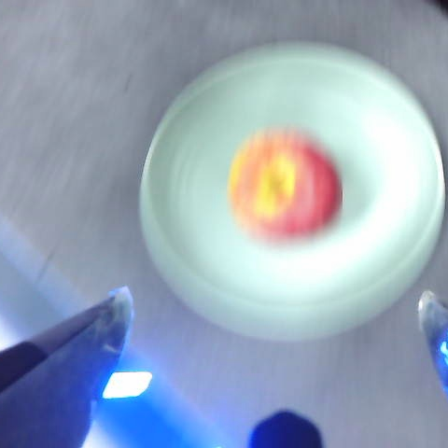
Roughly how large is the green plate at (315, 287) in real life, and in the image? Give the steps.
Real size ≈ 21.7 cm
Opposite edges: (141, 192), (443, 192)
Apparent size = 443 - 141 = 302 px
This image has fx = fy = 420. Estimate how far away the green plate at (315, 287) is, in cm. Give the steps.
Depth = focal length × real size / apparent size = 420 × 21.7 / 302 = 30.2 cm
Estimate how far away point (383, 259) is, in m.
0.286
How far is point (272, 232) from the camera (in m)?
0.251
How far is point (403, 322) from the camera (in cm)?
28.0
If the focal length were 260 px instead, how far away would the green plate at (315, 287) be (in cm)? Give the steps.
Depth = focal length × real size / apparent size = 260 × 21.7 / 302 = 18.7 cm
